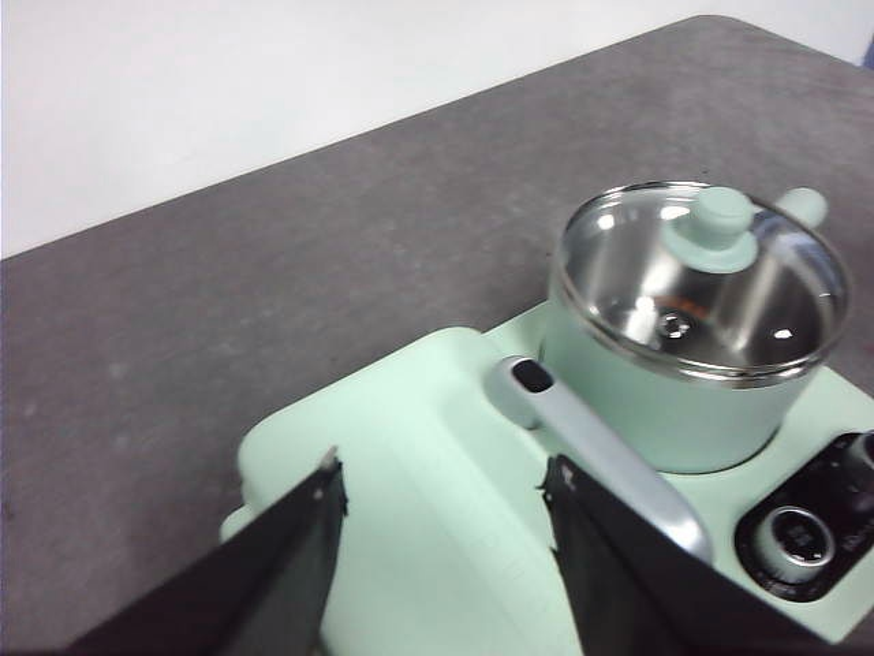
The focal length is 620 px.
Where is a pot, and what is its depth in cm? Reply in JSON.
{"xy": [645, 269], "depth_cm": 37.7}
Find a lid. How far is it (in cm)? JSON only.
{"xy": [697, 265], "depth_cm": 32.8}
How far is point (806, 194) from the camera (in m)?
0.438
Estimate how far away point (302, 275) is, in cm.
56.3
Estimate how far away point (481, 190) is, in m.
0.656
